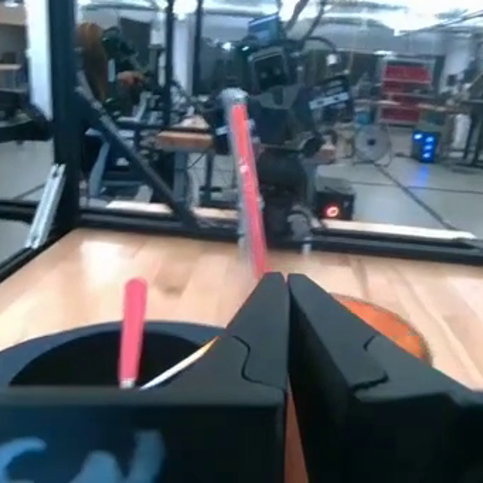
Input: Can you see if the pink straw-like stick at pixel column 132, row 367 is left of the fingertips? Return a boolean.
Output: True
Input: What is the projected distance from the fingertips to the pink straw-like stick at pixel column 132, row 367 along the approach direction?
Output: Roughly 19.4 cm.
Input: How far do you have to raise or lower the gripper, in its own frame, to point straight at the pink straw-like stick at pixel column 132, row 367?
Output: Down: 16.8 cm.
